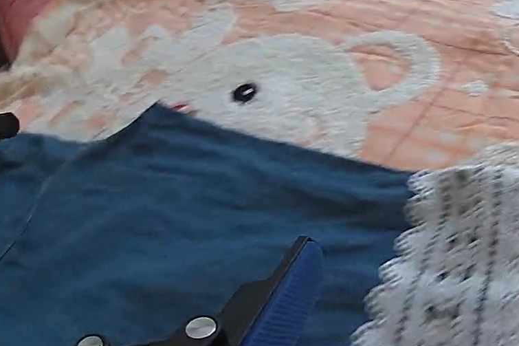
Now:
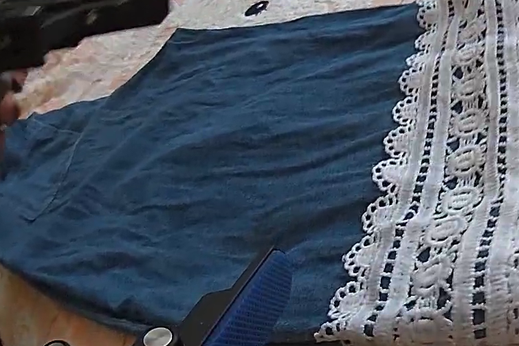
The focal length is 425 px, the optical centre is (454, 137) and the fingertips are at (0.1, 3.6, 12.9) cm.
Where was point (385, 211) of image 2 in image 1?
out of view
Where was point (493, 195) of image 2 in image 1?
out of view
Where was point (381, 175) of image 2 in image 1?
out of view
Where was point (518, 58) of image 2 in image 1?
[498, 318]
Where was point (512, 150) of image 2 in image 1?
out of view
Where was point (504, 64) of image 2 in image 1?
[481, 322]
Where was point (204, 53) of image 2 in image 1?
[178, 145]
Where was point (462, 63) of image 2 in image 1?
[438, 302]
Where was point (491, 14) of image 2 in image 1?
[485, 244]
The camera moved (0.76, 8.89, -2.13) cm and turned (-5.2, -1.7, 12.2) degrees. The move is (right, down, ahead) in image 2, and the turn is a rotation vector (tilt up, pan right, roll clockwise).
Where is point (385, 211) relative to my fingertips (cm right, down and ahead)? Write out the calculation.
In image 1: out of view, so can't triangulate
Estimated depth: about 15.3 cm
Right of the camera = (x - centre x) * depth / focal length = (385 - 454) * 15.3 / 425 = -2.5 cm
Down from the camera = (y - centre y) * depth / focal length = (211 - 137) * 15.3 / 425 = 2.7 cm
From the fingertips = (right, down, depth) - fingertips = (-2.5, 2.7, 15.3) - (0.1, 3.6, 12.9) = (-2.6, -0.9, 2.4) cm
Would the fingertips close on that exact spot? no
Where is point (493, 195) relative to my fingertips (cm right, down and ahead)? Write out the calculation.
In image 1: out of view, so can't triangulate
Estimated depth: about 14.1 cm
Right of the camera = (x - centre x) * depth / focal length = (493 - 454) * 14.1 / 425 = 1.3 cm
Down from the camera = (y - centre y) * depth / focal length = (195 - 137) * 14.1 / 425 = 1.9 cm
From the fingertips = (right, down, depth) - fingertips = (1.3, 1.9, 14.1) - (0.1, 3.6, 12.9) = (1.2, -1.7, 1.2) cm
Would the fingertips close on that exact spot? no
